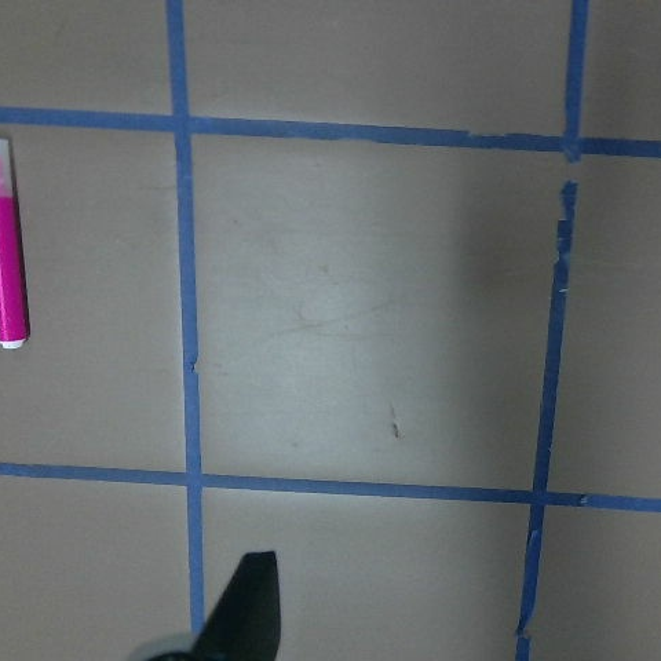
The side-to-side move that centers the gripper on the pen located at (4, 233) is 28 cm to the left.
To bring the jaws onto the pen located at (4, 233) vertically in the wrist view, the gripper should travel 9 cm up.
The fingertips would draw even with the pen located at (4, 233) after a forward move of 25 cm.
